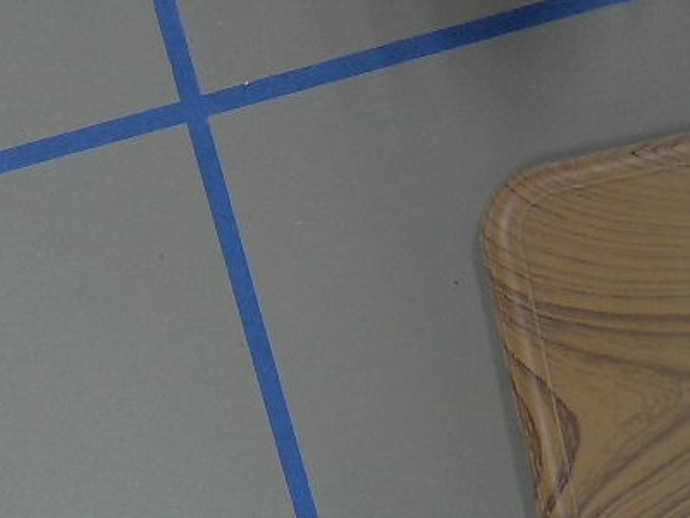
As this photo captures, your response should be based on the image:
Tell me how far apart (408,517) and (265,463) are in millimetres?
73

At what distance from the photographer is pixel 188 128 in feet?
1.224

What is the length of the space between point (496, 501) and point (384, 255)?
13.0cm

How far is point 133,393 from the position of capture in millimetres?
370

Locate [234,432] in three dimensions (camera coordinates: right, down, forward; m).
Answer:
(-0.052, 0.083, 0.373)

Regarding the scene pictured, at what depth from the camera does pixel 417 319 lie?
0.380 m

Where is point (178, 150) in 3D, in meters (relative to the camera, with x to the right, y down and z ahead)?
(-0.078, -0.051, 0.373)

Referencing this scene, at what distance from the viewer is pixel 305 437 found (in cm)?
37.6

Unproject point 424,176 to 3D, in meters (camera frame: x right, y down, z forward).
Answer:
(0.037, -0.038, 0.381)

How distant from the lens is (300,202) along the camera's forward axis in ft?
1.235

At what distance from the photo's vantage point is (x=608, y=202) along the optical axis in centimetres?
37.2

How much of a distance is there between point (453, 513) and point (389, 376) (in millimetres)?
74

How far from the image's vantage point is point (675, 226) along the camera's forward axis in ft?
1.227

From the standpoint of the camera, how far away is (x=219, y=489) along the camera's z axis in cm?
37.3

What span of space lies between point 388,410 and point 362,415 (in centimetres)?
1.3

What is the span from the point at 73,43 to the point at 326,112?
0.121 m

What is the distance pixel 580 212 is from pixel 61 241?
239 mm

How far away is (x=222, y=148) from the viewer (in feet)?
1.228
